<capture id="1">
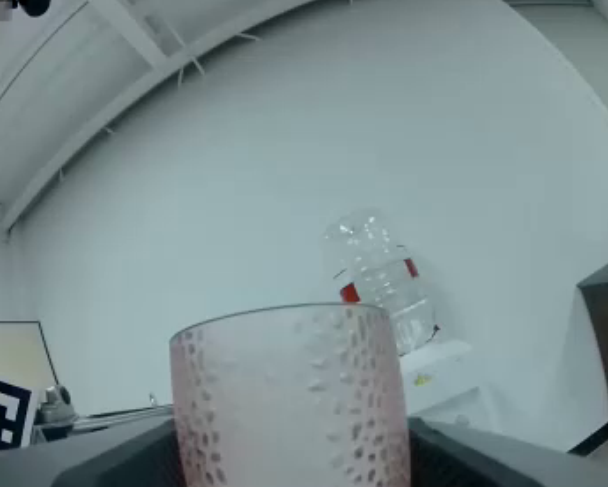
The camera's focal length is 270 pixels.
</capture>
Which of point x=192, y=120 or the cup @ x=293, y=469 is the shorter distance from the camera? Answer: the cup @ x=293, y=469
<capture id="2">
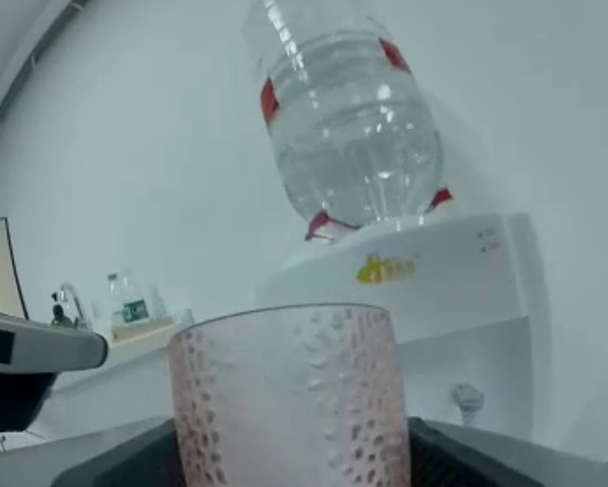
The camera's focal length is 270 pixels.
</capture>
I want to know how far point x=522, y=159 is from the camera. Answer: around 18.9 inches
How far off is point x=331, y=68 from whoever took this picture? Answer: around 12.2 inches
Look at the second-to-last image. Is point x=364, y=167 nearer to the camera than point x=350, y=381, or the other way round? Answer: point x=350, y=381
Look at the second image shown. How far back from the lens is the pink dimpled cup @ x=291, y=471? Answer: around 1.9 inches
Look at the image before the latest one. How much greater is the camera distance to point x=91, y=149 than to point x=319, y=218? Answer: around 21.0 inches
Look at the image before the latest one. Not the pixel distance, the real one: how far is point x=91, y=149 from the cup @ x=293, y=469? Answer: around 93.2 inches
